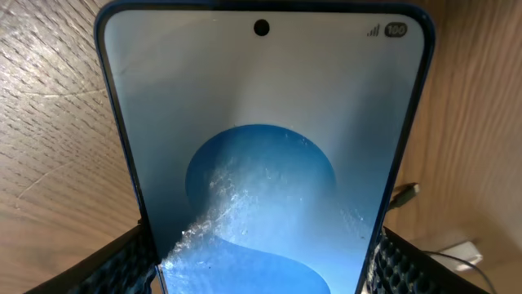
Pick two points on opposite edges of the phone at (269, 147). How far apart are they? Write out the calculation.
Real span ≈ 7.6 cm
Edge pixels: (123, 146), (404, 148)
Span in the image = √((404 - 123)² + (148 - 146)²) = 281 px
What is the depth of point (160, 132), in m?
0.071
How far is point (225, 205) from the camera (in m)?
0.079
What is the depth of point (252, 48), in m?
0.061
